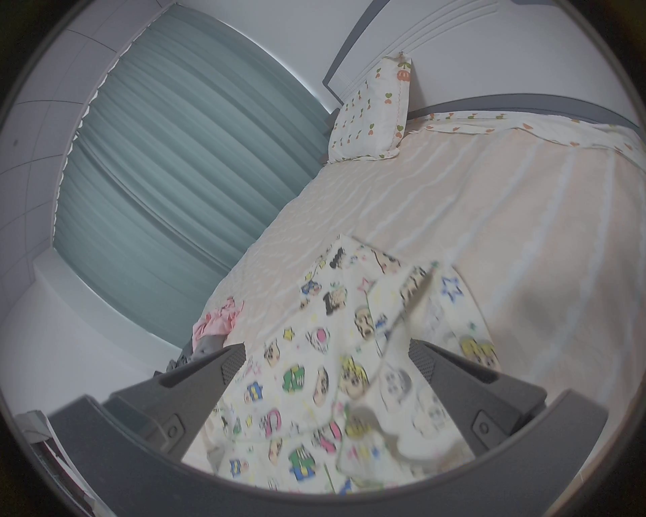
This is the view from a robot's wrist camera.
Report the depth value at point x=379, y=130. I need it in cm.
48.8 centimeters
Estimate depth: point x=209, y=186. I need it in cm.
124.4 centimeters
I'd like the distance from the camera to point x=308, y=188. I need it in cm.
102.0 centimeters
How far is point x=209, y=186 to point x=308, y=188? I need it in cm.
91.4 centimeters
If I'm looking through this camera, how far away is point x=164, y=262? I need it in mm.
1389 millimeters
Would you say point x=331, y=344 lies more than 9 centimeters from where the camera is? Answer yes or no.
yes
